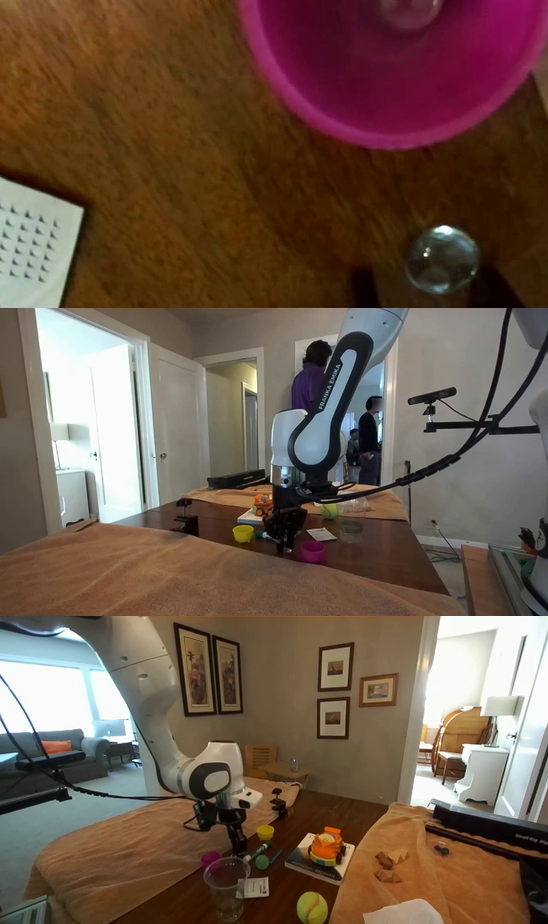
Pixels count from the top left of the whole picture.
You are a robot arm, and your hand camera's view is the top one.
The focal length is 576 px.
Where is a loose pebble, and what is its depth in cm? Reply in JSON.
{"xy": [442, 260], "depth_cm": 16.5}
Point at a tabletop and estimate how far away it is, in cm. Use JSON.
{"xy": [131, 64], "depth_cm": 14.3}
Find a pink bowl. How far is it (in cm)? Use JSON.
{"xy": [394, 114], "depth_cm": 12.8}
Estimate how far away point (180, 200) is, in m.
0.157
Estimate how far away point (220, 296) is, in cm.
17.0
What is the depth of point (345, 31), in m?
0.136
